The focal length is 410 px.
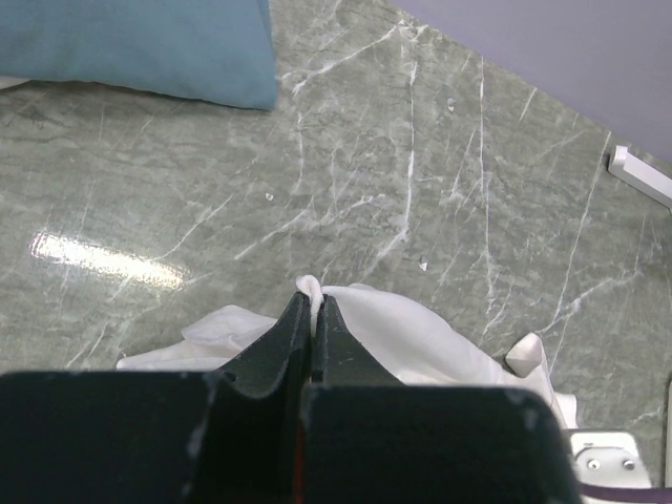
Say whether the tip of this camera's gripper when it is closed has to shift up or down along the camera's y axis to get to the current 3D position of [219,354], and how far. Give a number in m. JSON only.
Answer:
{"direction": "down", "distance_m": 0.063}

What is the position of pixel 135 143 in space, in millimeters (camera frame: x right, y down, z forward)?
(-166, -93, 342)

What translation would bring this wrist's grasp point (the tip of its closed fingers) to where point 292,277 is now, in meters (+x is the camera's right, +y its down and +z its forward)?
(-0.033, 0.003, 0.229)

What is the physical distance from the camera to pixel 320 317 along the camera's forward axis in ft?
0.39

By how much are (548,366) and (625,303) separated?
171 millimetres

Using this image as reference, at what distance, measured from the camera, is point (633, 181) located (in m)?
0.58

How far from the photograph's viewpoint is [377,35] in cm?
45.5

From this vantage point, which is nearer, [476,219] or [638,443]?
[476,219]

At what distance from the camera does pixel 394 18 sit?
0.47 metres

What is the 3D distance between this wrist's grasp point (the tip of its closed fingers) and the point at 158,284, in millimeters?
230

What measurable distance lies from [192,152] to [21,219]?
0.14 metres

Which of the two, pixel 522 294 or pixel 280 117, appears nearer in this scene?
pixel 280 117

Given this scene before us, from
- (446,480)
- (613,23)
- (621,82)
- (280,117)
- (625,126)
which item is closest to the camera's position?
(446,480)

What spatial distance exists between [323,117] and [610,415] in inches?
19.89

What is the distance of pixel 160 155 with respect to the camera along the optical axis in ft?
1.14

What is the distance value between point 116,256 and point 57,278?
0.04 m

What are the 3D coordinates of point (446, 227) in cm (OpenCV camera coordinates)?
(12.4, -3.0, 45.5)

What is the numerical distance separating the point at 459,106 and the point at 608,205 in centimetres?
27.0

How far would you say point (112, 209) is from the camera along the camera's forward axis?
0.33 m

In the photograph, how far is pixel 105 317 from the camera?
0.32 metres

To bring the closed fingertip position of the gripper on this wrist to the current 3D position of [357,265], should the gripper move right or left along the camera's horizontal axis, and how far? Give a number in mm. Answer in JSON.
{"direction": "right", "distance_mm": 29}

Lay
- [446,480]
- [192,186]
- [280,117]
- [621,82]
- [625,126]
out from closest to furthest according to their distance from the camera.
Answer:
[446,480] < [192,186] < [280,117] < [621,82] < [625,126]

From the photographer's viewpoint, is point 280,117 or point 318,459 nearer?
point 318,459

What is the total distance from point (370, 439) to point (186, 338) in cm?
33.1

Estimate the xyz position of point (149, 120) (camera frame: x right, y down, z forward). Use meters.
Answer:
(-0.158, -0.115, 0.349)

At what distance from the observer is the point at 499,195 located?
0.49 metres

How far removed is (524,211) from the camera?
50.4 cm
